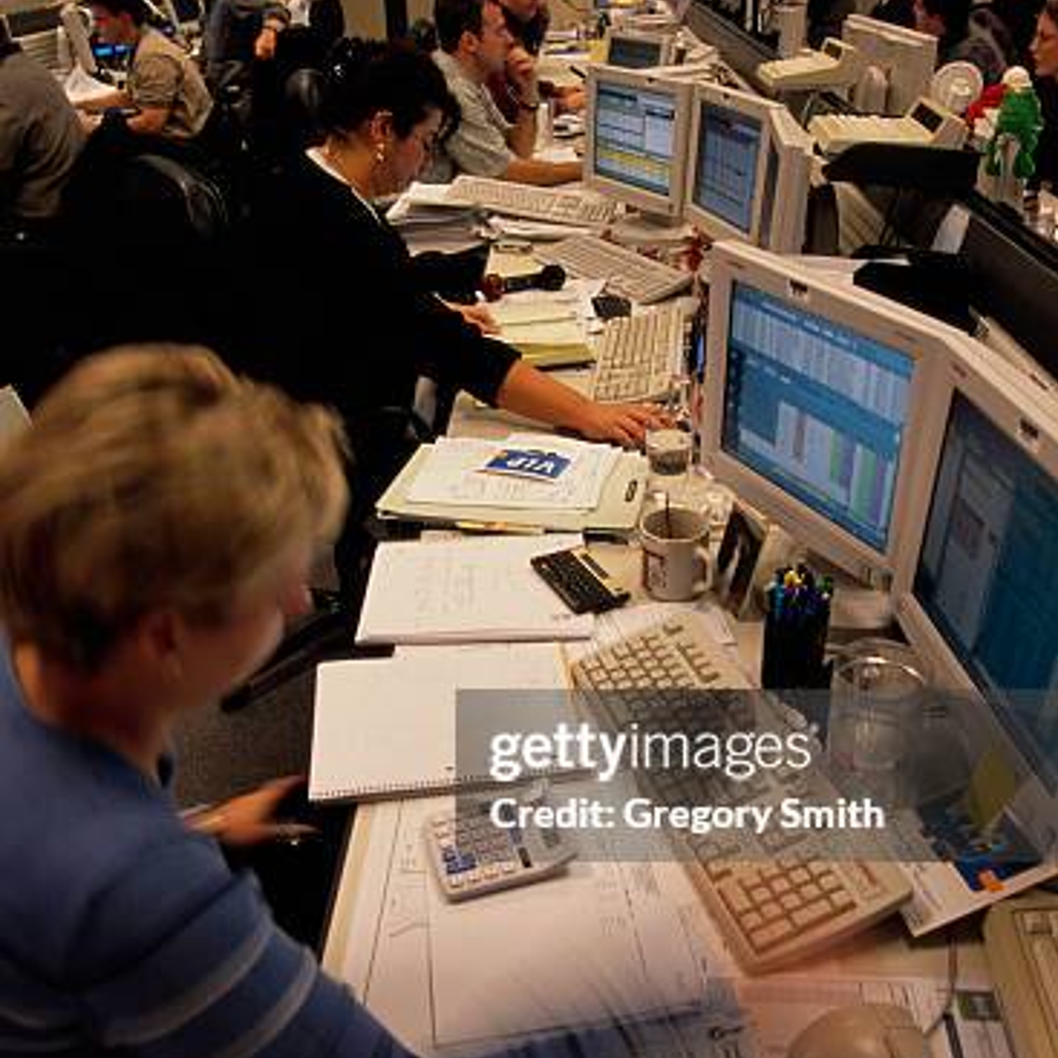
Tell me how long the calculator at [491, 851] is, end to end. Reply in plain English.
It's about 14 centimeters long.
What would you say the width of the calculator at [491, 851] is? Reply in plain English.
Roughly 8 centimeters.
If I drew a straight line from the computer monitor at [820, 405] to the person seated at desk at [370, 278], how long would it be? Reply in plain English.
roughly 116 centimeters
Let's figure out how wide the computer monitor at [820, 405] is. Reply in plain English.
About 39 centimeters.
